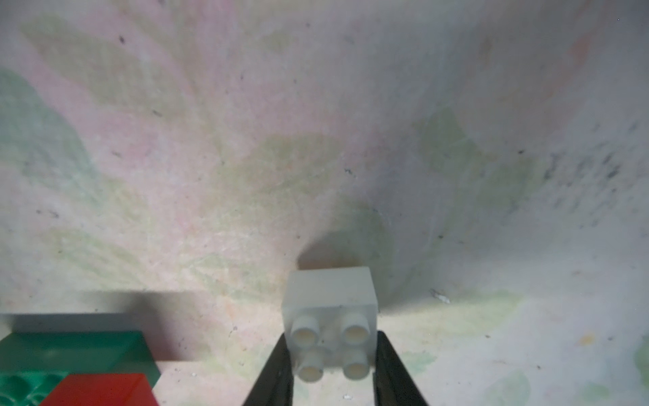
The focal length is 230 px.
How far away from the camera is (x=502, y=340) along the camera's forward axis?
0.112 m

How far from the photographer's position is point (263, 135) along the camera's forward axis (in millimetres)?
77

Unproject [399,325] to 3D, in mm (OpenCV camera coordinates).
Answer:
(34, 52, 108)

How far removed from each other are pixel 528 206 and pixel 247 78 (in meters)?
0.108

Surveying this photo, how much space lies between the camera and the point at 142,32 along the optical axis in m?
0.067

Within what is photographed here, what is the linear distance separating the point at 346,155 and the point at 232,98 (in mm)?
41

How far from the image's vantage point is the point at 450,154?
0.259 ft

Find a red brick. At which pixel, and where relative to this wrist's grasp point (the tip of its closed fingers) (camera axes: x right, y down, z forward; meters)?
[102, 390], offset (-0.087, 0.014, -0.008)

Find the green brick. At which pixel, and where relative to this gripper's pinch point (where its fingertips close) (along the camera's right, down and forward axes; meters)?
(70, 347), offset (-0.117, 0.008, 0.008)

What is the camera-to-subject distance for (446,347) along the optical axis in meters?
0.113

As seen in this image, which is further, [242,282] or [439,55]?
[242,282]

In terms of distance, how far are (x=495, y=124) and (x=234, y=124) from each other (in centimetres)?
8.7

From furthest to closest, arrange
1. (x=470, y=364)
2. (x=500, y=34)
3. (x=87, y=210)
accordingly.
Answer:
(x=470, y=364), (x=87, y=210), (x=500, y=34)

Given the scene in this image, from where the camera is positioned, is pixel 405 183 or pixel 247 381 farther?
pixel 247 381

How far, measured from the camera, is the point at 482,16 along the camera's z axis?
65mm

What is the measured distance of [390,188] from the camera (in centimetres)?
8.4

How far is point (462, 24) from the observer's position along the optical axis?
0.216ft

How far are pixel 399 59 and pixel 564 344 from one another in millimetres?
149

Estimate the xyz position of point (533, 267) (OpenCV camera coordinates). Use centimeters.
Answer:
(8.7, 2.3, 9.6)

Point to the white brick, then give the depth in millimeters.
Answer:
(330, 298), 77 millimeters
